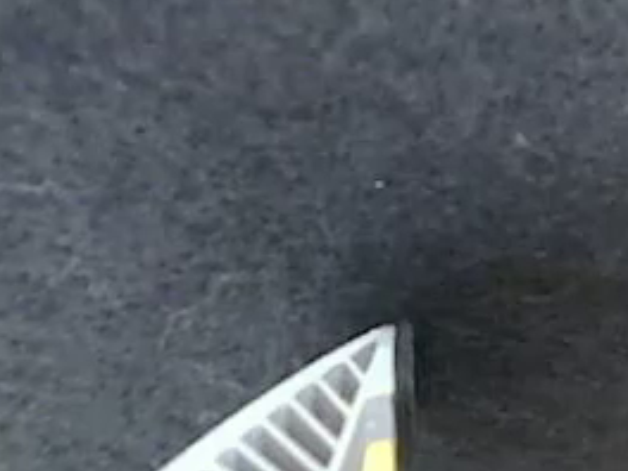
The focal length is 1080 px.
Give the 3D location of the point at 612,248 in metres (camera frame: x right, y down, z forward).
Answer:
(0.030, 0.001, 0.105)

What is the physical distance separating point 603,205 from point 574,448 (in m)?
0.03

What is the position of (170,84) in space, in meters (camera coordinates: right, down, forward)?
(-0.013, -0.014, 0.101)

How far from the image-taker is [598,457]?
12.1 cm

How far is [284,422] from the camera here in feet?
0.34

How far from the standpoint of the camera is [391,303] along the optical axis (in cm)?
11.2

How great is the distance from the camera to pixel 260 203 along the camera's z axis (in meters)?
0.11

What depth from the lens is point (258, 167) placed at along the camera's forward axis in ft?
0.34

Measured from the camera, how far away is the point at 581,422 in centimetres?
11.8

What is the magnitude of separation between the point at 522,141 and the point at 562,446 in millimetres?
40

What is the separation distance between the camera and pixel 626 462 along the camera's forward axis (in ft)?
0.40

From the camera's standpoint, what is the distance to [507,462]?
0.12 m

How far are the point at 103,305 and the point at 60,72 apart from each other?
0.03m

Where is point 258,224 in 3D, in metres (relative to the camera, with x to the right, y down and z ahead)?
(-0.005, -0.001, 0.109)

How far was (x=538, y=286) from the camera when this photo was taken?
109 mm

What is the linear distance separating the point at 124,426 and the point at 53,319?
0.052ft

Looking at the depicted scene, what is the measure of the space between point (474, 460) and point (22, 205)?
5.6 centimetres
